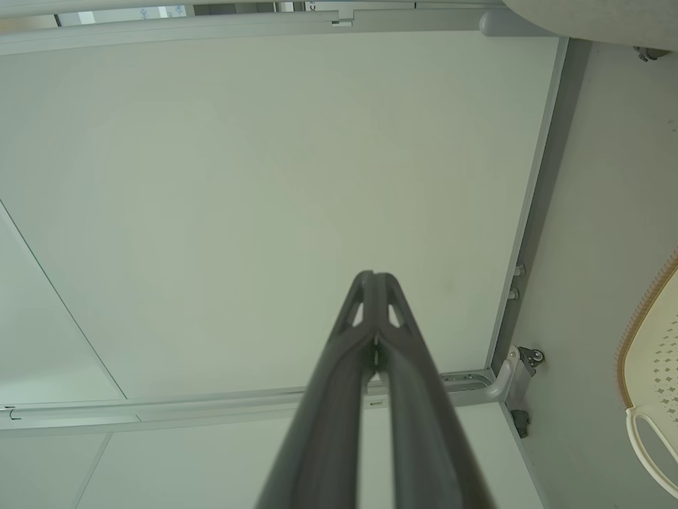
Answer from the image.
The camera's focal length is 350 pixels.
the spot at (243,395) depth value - 1182 mm.
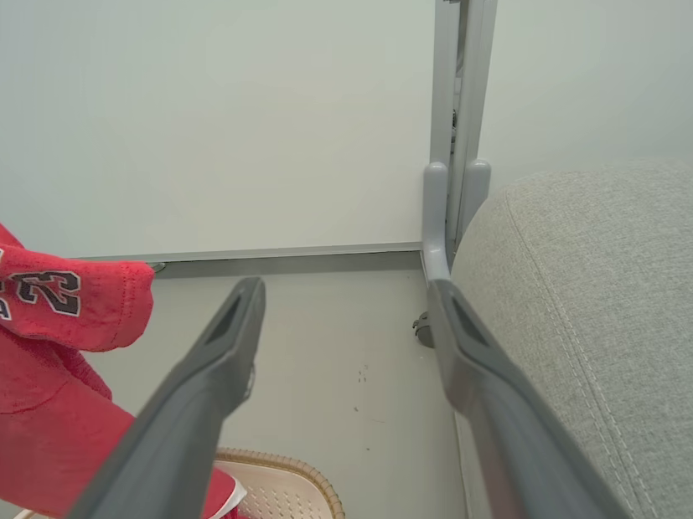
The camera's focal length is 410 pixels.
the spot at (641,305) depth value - 252 mm.
